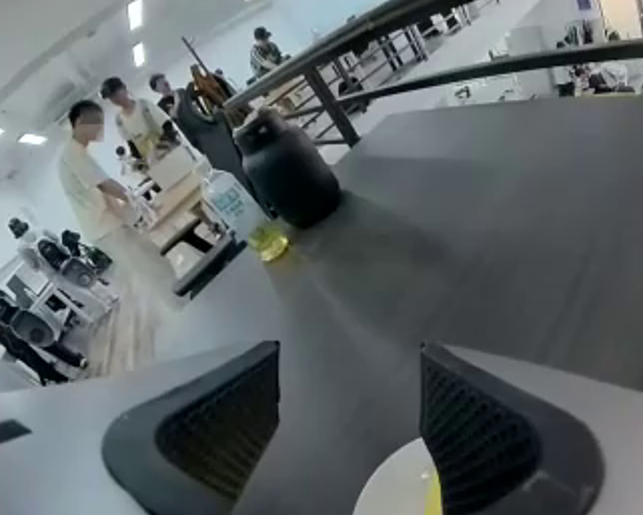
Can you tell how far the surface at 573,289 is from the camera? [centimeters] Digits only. 22.0
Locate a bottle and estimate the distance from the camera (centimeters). 237,211, 49.1 centimetres
